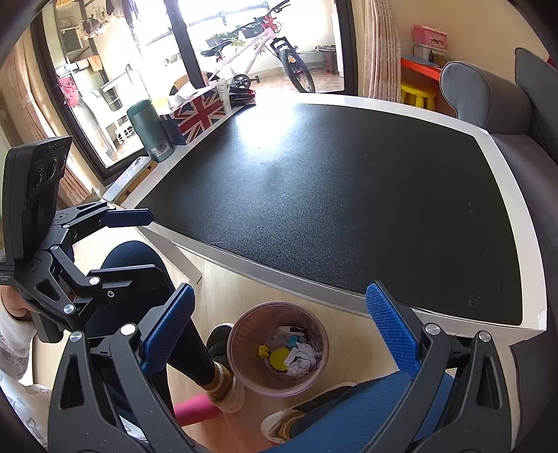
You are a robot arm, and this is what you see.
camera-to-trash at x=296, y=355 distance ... 50.5 cm.
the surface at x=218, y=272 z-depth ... 77.6 cm.
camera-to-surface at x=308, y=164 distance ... 32.6 cm.
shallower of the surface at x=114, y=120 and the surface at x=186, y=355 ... The surface at x=186, y=355.
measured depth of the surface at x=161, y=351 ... 6.8 cm.
